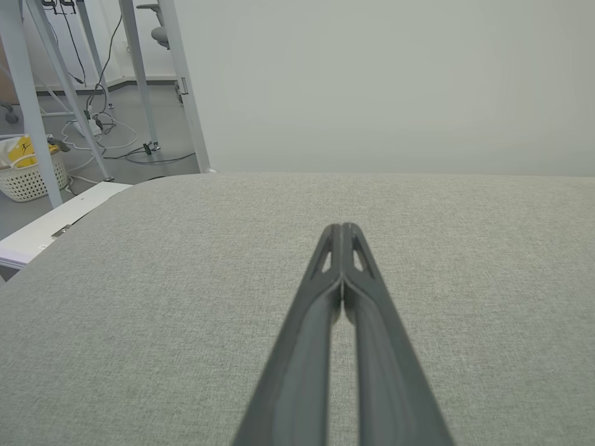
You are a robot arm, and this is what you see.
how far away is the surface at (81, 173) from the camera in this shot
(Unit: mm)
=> The depth is 1424mm.
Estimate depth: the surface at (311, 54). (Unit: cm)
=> 58.3cm, roughly.
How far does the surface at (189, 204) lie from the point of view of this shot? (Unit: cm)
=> About 41.0cm from the camera.
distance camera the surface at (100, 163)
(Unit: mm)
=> 1326mm from the camera.
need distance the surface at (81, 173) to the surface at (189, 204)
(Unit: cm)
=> approx 132.1cm
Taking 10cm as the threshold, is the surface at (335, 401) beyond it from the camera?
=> yes
